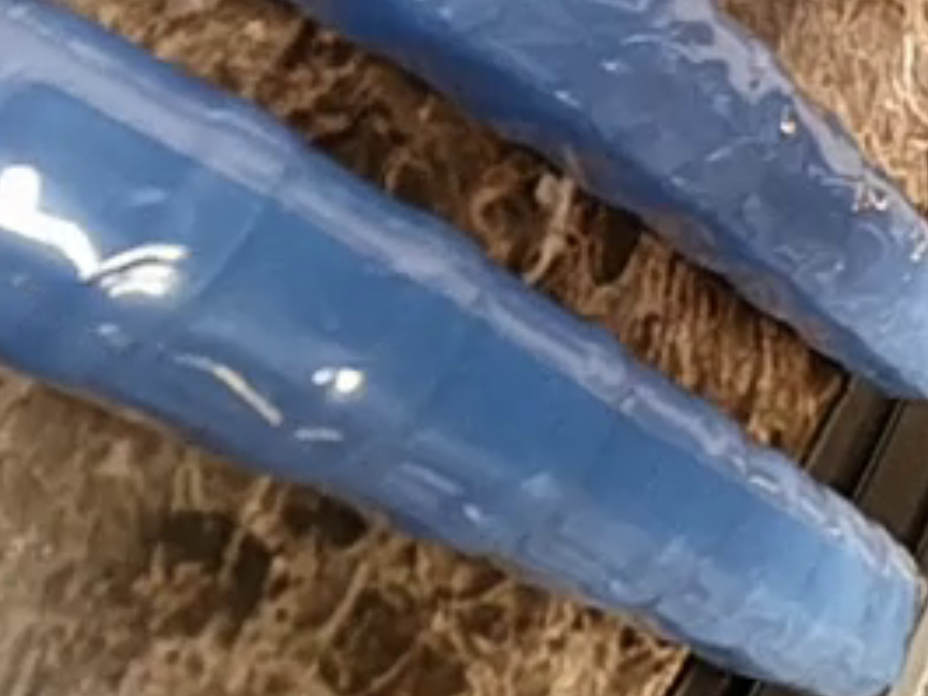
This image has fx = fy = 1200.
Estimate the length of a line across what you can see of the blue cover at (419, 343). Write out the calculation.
Real size ≈ 2.3 cm
Endpoints: (348, 494), (468, 242)
Size in pixels = √((468 - 348)² + (494 - 242)²) = 279 px
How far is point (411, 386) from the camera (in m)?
0.094
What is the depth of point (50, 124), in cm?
7.2
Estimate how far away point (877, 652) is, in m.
0.154
